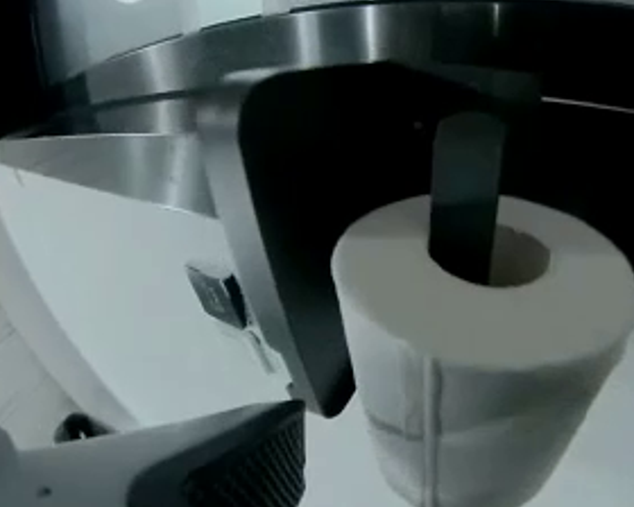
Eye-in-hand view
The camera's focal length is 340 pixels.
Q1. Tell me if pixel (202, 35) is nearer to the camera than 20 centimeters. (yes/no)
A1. No

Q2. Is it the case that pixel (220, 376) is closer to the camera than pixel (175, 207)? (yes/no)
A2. No

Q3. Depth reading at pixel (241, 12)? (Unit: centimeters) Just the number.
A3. 47.6

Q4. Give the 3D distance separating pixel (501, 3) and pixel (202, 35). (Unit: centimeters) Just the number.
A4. 45.8

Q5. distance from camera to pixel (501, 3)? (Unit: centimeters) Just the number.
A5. 25.2

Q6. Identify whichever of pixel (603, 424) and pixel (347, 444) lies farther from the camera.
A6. pixel (347, 444)

